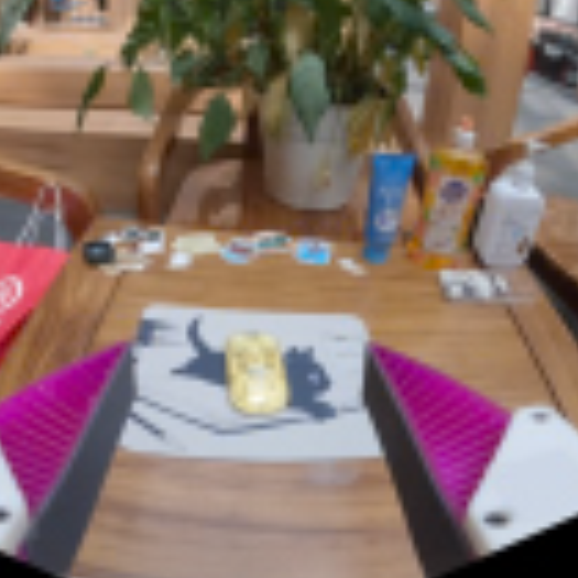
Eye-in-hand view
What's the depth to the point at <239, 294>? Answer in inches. 23.6
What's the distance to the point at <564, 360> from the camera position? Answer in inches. 21.1
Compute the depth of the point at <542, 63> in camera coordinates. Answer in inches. 226.4
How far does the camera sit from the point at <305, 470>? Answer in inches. 16.0
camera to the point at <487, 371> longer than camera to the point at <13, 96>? No
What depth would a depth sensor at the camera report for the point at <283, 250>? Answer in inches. 27.2
